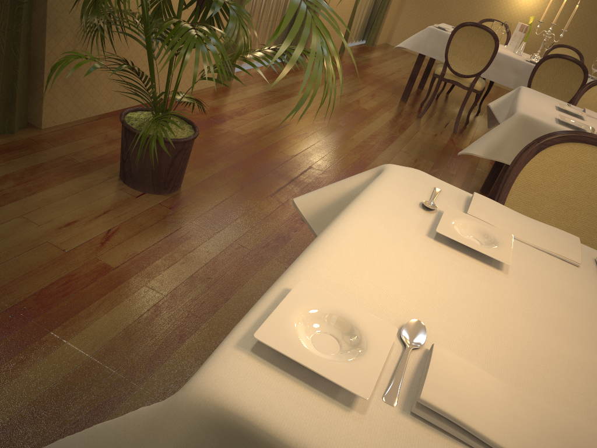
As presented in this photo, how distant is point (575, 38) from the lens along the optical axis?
24.5ft

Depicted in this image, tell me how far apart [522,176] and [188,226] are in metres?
1.34

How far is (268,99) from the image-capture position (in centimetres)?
409

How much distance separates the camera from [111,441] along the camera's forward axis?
60 cm

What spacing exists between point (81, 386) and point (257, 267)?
0.87 meters

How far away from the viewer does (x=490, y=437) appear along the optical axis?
615 mm

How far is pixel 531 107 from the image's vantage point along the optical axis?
2.79 m

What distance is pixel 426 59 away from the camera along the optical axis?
8254 millimetres

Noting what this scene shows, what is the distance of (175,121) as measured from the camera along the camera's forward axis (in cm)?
244

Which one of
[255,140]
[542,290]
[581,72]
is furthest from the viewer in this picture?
[581,72]

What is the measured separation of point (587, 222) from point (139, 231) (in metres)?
1.61

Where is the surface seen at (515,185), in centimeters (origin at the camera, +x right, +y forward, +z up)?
(67, 161, 12)

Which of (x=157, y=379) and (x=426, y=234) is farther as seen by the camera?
(x=157, y=379)

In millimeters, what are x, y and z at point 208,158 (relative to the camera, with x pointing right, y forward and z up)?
(-498, 2857, 359)

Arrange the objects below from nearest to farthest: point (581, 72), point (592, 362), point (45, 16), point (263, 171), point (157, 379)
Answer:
point (592, 362), point (157, 379), point (45, 16), point (263, 171), point (581, 72)

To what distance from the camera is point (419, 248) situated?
1.02m

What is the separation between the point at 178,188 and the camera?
2.47 m

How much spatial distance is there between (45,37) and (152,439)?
2.32 meters

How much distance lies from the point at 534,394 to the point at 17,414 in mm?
1202

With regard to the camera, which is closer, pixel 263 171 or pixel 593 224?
pixel 593 224

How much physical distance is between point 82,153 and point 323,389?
7.31ft

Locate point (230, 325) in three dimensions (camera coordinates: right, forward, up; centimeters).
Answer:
(-24, 179, -35)

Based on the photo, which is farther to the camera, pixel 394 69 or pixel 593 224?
pixel 394 69
